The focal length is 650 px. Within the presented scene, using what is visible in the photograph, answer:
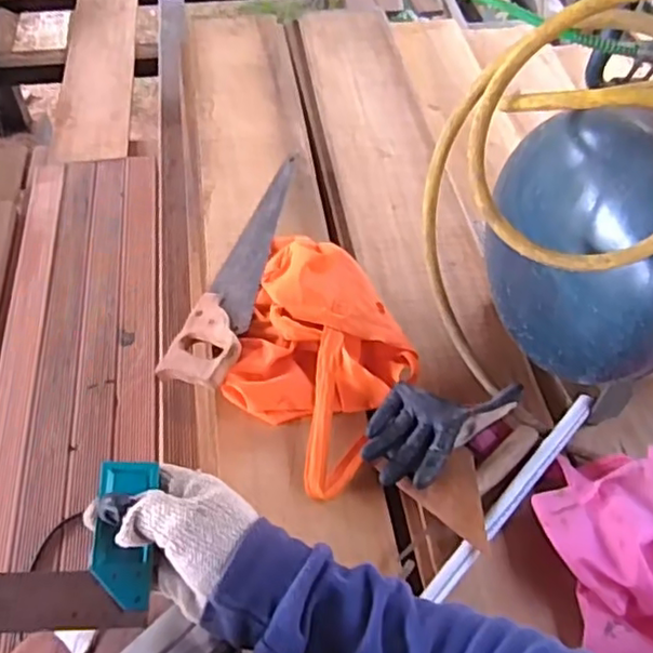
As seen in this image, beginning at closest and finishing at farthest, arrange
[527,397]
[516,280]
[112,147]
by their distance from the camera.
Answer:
1. [516,280]
2. [527,397]
3. [112,147]

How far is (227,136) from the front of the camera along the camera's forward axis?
114.6 centimetres

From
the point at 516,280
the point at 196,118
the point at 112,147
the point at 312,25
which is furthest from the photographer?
the point at 112,147

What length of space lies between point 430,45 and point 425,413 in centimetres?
97.0

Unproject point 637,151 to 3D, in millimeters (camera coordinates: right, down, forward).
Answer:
(282, -158, 591)

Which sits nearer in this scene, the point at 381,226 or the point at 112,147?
the point at 381,226

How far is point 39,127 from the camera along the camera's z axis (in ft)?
8.568

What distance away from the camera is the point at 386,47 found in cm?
133.2

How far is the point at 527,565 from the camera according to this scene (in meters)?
0.691

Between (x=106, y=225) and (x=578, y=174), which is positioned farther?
(x=106, y=225)

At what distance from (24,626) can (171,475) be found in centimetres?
13.0

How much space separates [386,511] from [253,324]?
28.4cm

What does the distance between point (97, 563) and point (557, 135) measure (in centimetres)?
59.0

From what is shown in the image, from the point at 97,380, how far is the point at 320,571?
2.794 feet

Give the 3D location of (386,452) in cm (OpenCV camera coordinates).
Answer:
(6.8, 14.4, 74.4)

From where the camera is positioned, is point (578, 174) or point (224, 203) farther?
point (224, 203)

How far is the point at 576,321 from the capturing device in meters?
0.639

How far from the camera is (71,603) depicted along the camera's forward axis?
427 mm

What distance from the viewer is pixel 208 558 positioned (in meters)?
0.421

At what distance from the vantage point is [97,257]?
1.354 meters

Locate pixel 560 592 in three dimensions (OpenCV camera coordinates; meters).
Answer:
(0.240, 0.274, 0.670)

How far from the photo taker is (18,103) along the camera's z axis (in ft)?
8.298

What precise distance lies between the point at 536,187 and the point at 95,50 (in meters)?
1.668
